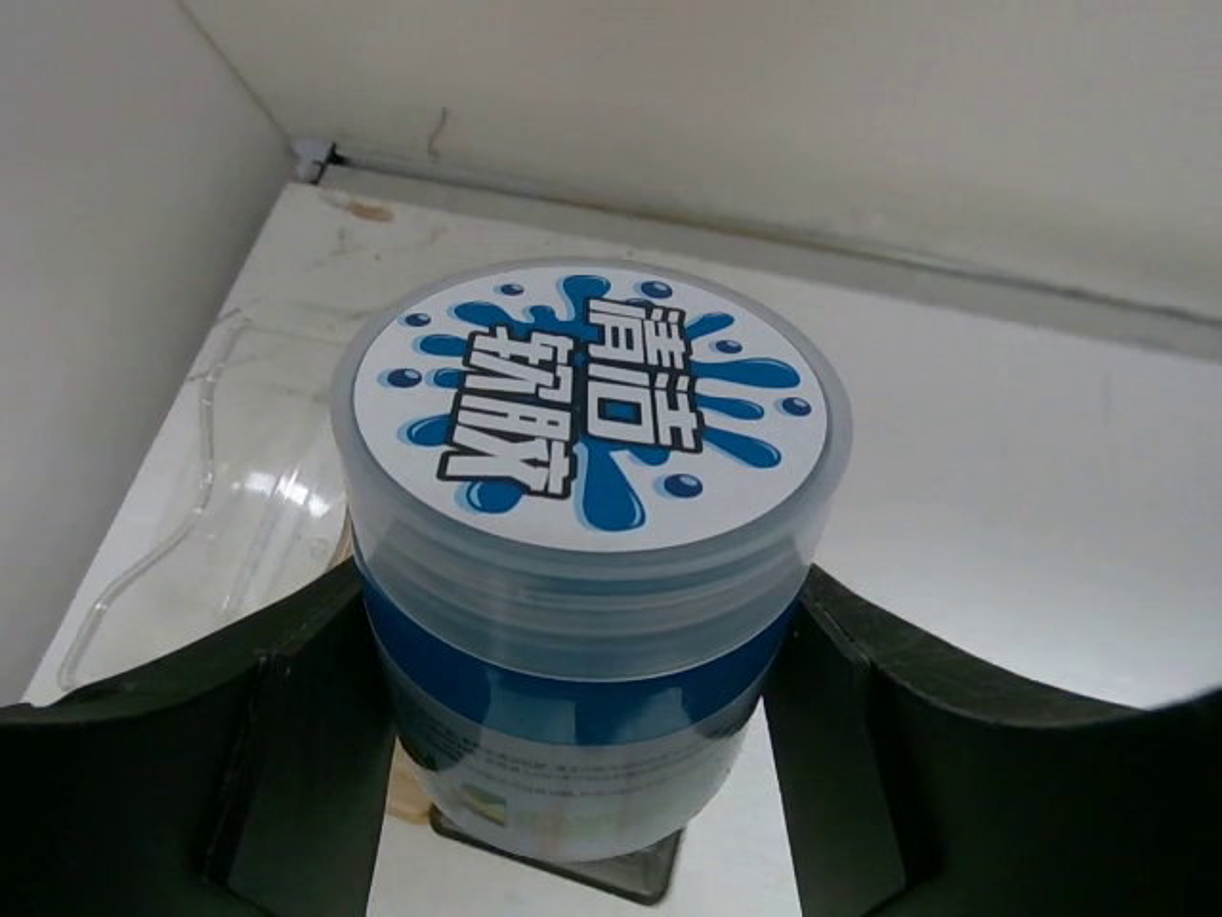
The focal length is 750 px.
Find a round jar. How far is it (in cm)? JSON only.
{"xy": [596, 449], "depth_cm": 8.3}
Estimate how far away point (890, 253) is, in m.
0.37
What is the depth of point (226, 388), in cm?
38.8
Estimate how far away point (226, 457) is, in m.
0.37
